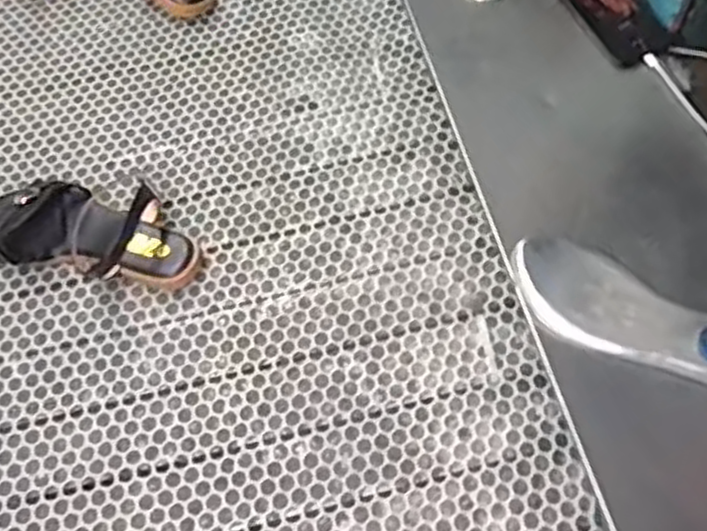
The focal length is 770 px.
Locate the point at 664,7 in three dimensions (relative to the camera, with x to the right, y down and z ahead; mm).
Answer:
(336, -278, 801)

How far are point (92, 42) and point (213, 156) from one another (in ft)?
0.78

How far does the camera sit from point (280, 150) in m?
0.80

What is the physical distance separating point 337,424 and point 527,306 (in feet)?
0.63

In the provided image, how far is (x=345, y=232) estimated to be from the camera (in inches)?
29.49

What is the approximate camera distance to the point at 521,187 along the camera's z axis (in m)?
0.72

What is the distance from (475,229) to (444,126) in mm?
126

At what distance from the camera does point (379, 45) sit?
0.86 metres

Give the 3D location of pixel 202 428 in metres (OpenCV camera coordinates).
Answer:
(-0.130, 0.140, 0.677)

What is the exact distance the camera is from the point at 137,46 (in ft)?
2.92

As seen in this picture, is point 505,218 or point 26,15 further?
point 26,15

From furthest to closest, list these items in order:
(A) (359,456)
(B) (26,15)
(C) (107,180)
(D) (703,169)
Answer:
(B) (26,15), (C) (107,180), (D) (703,169), (A) (359,456)

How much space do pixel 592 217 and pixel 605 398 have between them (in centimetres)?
17.6

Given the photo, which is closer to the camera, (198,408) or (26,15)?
(198,408)

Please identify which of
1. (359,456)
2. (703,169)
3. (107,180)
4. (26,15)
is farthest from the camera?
(26,15)

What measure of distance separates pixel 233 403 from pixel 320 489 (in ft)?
0.35

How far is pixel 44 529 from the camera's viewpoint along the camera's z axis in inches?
25.53

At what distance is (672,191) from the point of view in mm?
720

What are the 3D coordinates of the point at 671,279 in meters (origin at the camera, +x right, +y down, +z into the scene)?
(0.281, 0.012, 0.670)

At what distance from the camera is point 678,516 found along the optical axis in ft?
1.91

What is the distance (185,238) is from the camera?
758 millimetres

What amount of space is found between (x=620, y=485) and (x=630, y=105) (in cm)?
38.6

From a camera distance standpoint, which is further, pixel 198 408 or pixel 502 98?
pixel 502 98
